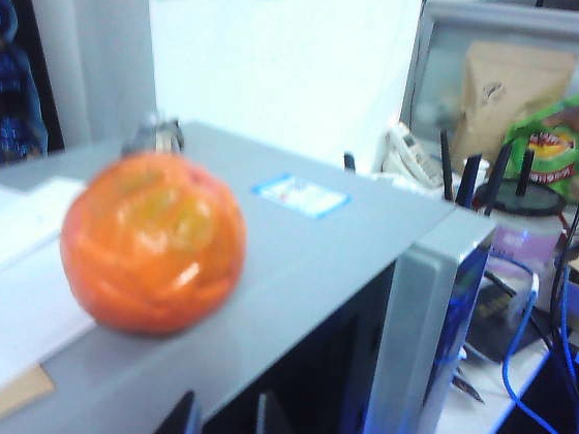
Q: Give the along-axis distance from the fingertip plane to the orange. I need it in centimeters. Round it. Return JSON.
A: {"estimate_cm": 8}
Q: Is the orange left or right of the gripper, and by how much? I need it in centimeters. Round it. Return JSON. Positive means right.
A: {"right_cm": -4}
